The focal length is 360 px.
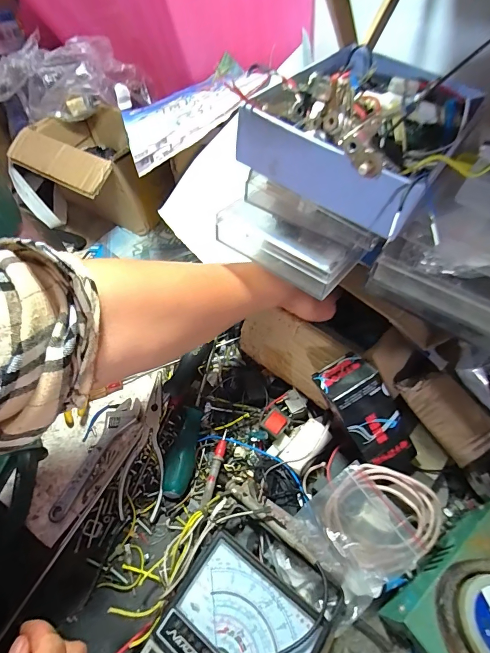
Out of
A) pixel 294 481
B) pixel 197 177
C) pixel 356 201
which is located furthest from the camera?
pixel 197 177

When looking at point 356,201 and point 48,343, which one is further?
point 356,201

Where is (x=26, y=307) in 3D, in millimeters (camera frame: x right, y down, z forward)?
(-120, -10, 195)

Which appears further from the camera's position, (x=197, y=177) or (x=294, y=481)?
(x=197, y=177)

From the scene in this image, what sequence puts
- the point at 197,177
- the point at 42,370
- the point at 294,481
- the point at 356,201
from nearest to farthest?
the point at 42,370 → the point at 356,201 → the point at 294,481 → the point at 197,177

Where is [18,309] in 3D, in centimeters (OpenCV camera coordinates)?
(-12.5, -0.9, 19.5)

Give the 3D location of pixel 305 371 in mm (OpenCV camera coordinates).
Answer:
(68, 51, 404)

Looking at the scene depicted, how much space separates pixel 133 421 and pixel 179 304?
0.682 ft

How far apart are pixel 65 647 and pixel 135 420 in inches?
8.13

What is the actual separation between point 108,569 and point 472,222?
433 mm

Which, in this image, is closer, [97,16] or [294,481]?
[294,481]

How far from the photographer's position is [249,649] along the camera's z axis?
27.3 centimetres

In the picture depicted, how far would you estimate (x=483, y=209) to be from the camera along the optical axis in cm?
24.8

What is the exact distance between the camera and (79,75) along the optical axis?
568 mm

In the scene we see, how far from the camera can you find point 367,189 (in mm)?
220

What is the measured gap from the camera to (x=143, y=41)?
2.052ft

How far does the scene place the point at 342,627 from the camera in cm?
30.1

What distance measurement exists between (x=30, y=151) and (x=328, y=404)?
599mm

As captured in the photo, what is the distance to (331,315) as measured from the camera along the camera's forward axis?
411mm

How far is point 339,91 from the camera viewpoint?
0.230 meters

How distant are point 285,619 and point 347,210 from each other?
0.316 meters

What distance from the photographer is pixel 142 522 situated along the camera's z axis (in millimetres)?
365

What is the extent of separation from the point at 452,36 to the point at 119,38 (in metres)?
0.533
